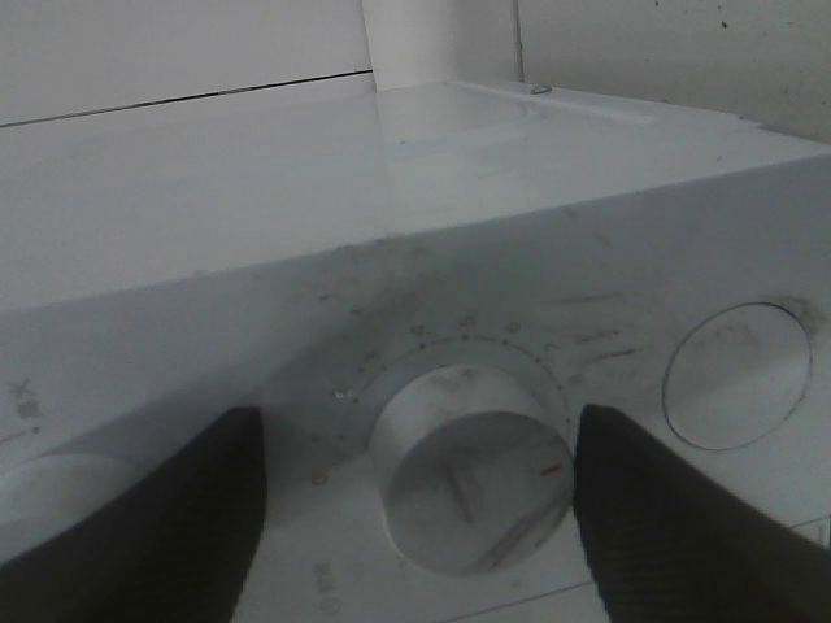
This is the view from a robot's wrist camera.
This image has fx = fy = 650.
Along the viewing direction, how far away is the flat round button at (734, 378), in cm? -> Close to 14.1 centimetres.
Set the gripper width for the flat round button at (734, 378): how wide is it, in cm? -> 3.5 centimetres wide.
